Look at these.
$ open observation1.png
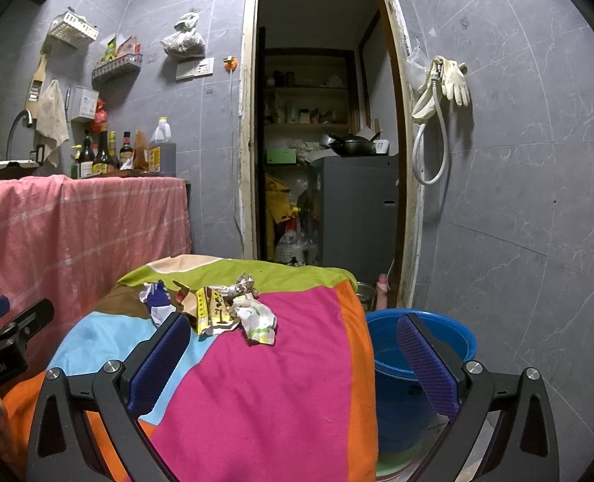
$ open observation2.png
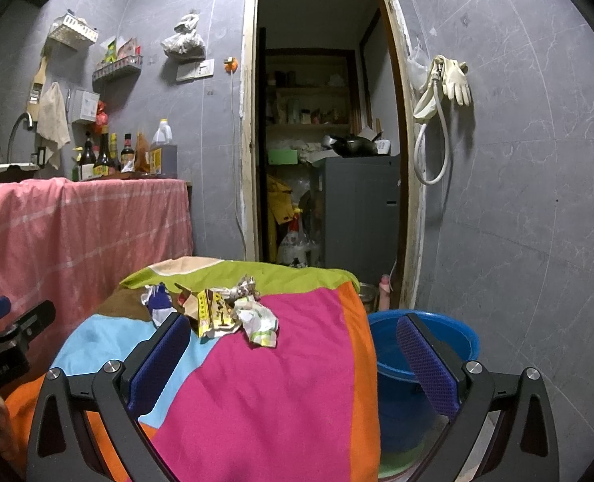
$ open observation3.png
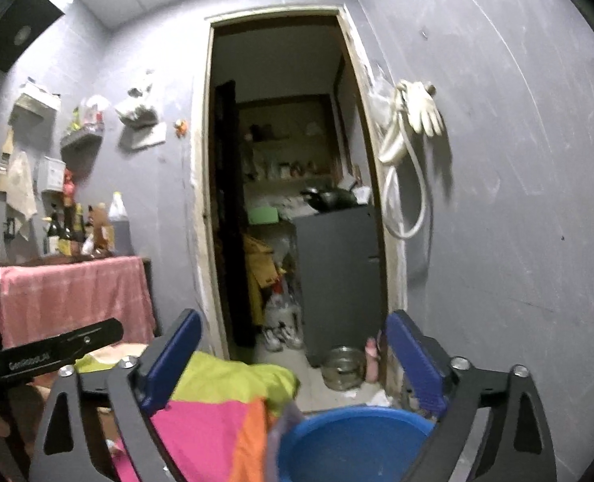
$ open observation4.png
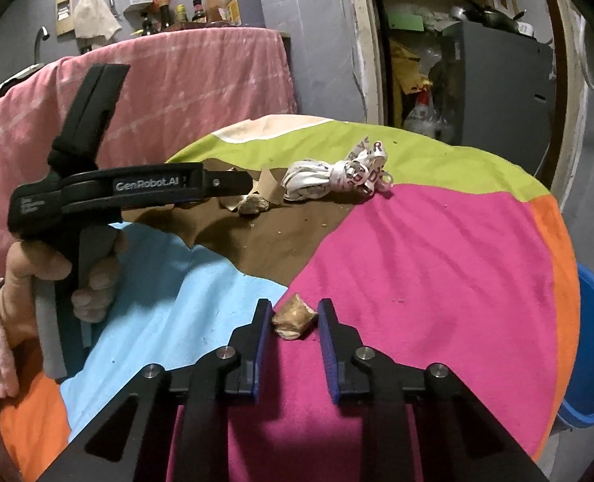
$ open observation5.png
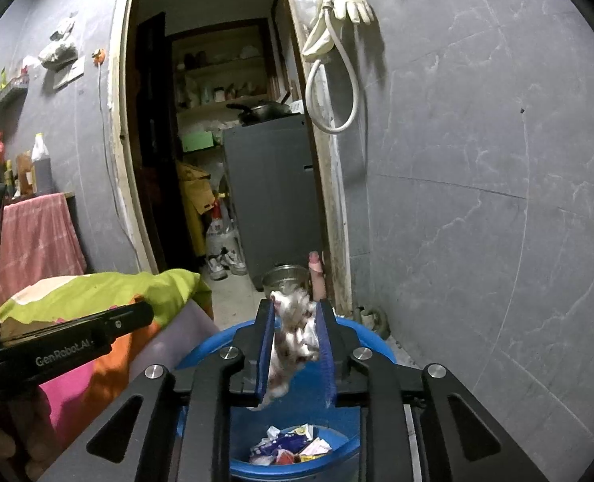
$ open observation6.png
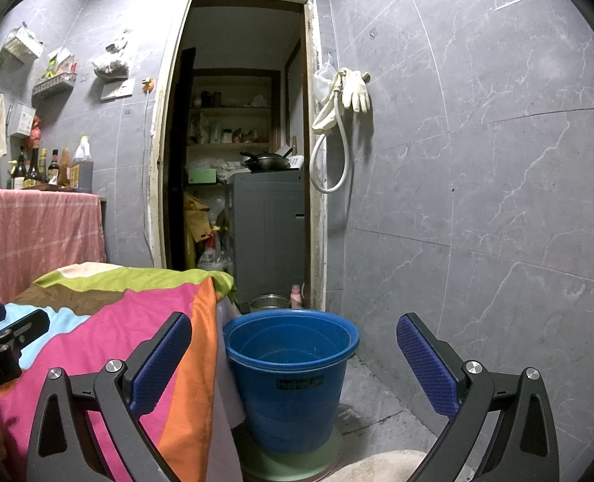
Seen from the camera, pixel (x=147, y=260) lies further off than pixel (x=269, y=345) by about 12.8 inches.
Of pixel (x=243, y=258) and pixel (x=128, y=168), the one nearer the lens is pixel (x=128, y=168).
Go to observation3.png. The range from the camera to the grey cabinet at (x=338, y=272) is 48.0 inches.
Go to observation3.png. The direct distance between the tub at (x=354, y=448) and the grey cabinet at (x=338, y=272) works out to 35.5 inches.
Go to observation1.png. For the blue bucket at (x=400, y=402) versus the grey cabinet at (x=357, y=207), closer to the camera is the blue bucket.
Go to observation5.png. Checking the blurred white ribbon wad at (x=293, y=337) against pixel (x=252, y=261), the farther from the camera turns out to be pixel (x=252, y=261).
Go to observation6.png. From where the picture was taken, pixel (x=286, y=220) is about 55.8 inches away.
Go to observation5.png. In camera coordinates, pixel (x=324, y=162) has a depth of 32.2 inches.
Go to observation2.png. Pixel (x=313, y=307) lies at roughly 14.8 inches from the camera.
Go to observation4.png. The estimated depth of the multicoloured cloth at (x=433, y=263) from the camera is 5.2 inches.
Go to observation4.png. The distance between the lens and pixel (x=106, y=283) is 4.7 inches.
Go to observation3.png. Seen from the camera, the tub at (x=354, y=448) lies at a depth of 14.3 inches.
